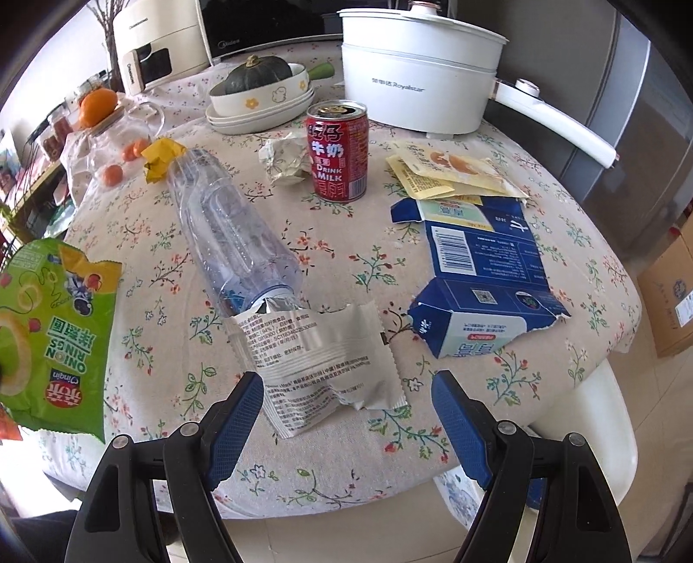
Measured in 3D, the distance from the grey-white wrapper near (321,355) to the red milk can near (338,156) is 6.0 inches.
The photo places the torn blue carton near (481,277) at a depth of 7.2 inches.
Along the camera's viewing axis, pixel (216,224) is 6.2 inches out.
